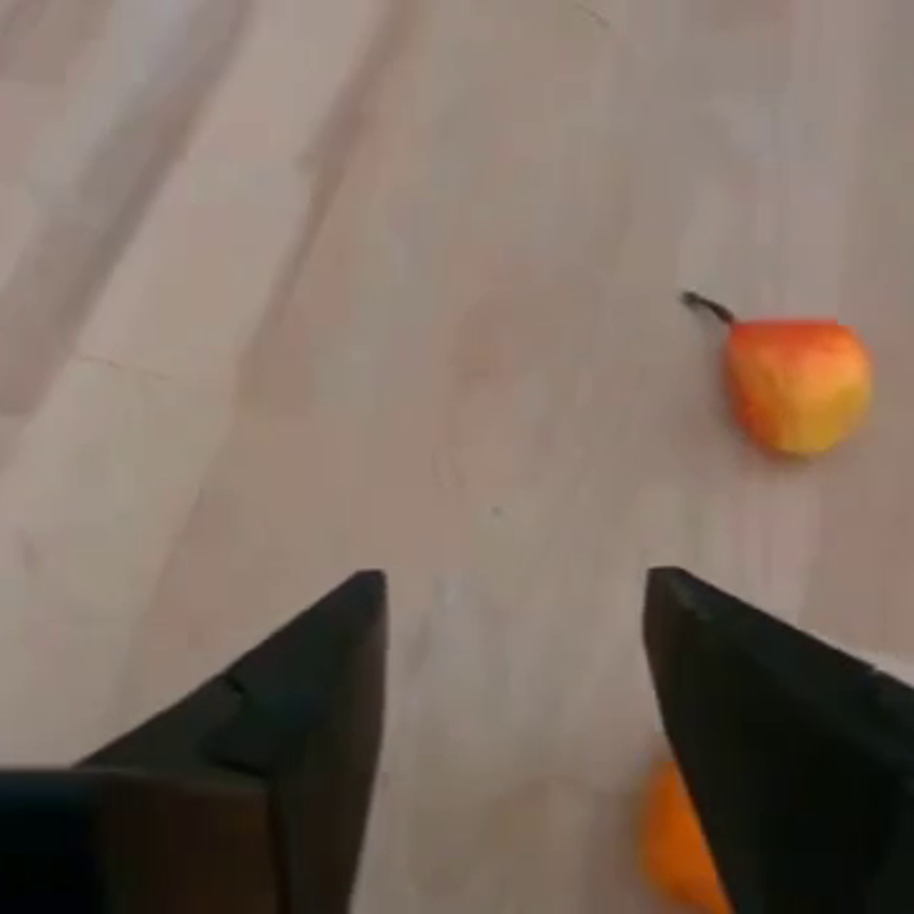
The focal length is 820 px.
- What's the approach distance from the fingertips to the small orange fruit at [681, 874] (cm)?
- 1.4 centimeters.
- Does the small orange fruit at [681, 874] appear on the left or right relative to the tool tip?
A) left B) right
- B
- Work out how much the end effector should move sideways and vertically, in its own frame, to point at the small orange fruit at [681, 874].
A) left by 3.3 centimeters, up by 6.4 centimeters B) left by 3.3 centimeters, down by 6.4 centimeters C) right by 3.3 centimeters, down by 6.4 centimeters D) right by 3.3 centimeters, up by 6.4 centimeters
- C
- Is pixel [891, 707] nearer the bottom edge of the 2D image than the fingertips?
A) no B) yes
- B
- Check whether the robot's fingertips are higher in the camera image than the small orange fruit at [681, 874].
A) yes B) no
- A
